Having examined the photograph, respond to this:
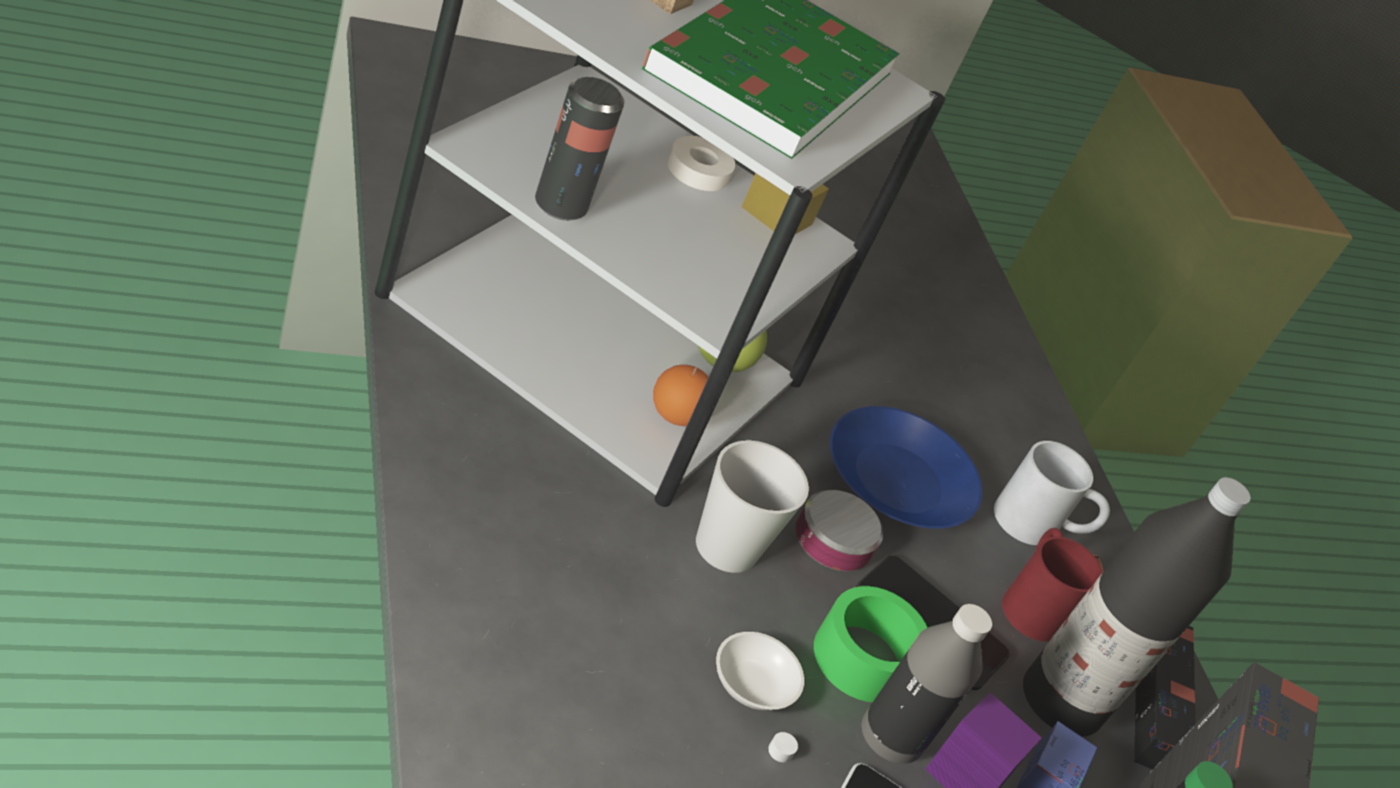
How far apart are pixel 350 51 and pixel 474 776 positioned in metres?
1.05

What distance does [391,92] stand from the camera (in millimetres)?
1859

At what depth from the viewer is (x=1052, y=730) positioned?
4.582ft

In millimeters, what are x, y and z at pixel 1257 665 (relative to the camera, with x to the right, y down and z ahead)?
(480, 234, 1298)

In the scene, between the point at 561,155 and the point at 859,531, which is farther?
the point at 859,531

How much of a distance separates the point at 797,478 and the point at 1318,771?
140.6 cm

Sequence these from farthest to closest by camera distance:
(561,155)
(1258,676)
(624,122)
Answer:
(624,122)
(561,155)
(1258,676)

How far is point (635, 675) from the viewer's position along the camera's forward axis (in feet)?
4.39

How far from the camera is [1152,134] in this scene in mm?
2660

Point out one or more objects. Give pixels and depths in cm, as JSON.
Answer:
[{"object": "block", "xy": [983, 748], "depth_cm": 131.3}]

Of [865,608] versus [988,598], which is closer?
[865,608]

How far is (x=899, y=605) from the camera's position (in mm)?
1438

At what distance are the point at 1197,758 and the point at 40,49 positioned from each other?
2297mm

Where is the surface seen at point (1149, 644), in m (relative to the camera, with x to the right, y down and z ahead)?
(0.405, 0.226, 1.359)

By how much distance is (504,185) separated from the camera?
1455mm

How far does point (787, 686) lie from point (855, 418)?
0.39m

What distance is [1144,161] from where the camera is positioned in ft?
8.78

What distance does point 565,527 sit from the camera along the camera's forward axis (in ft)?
4.72
